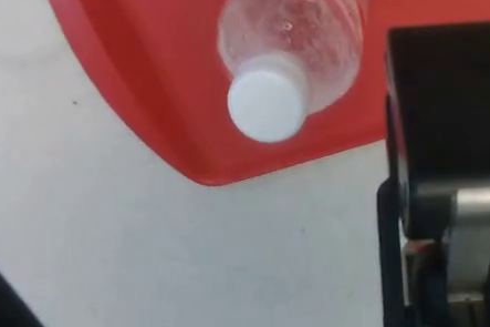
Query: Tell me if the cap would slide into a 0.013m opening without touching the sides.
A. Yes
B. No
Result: B.
